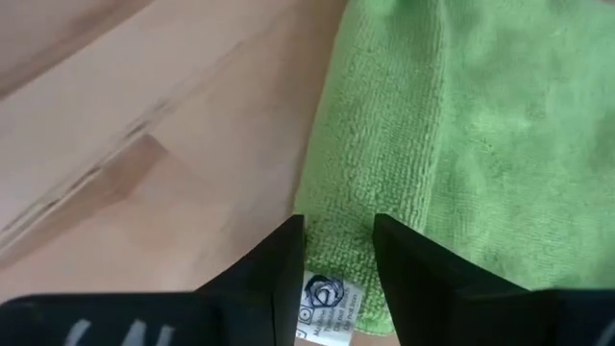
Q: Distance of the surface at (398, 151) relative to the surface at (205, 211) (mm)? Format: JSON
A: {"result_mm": 80}
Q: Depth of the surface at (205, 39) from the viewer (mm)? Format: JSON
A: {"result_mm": 143}
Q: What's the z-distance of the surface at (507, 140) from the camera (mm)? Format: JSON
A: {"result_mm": 153}
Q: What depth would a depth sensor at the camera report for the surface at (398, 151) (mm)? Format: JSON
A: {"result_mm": 121}
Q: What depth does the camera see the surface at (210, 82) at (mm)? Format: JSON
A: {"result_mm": 138}
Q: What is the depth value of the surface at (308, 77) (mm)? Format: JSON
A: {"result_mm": 151}
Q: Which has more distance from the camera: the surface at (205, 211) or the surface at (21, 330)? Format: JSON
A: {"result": "surface at (205, 211)"}
